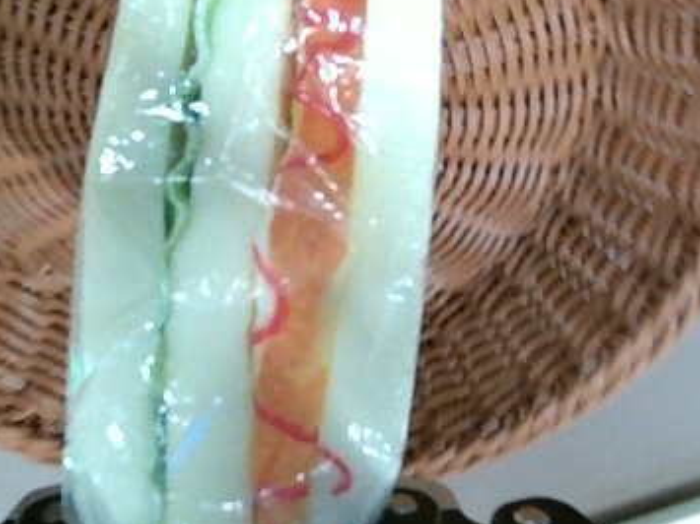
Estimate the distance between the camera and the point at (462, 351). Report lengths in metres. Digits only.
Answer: 0.283
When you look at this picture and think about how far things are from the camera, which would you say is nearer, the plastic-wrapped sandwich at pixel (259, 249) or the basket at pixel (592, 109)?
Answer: plastic-wrapped sandwich
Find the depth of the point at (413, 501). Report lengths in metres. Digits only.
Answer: 0.121
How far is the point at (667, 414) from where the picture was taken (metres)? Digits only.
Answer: 0.354
